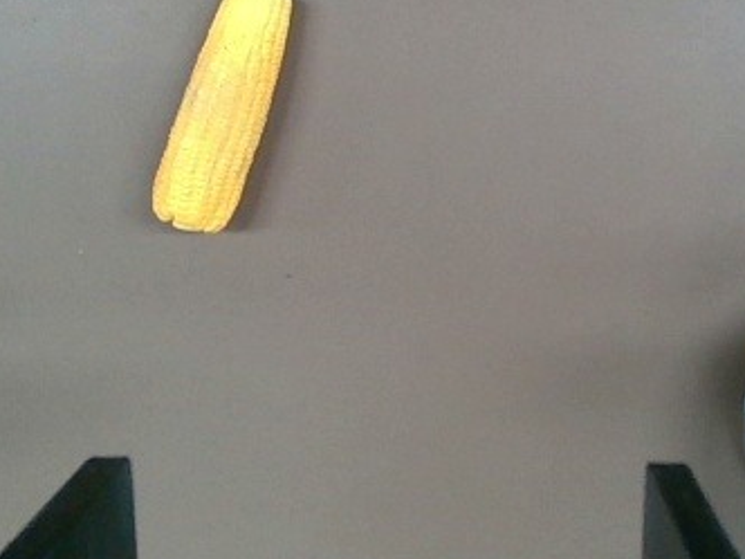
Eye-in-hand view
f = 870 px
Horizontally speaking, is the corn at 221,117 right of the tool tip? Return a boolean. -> False
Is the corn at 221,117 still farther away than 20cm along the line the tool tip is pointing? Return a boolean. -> True
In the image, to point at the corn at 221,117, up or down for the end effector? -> up
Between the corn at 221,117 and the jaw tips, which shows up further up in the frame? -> The corn at 221,117
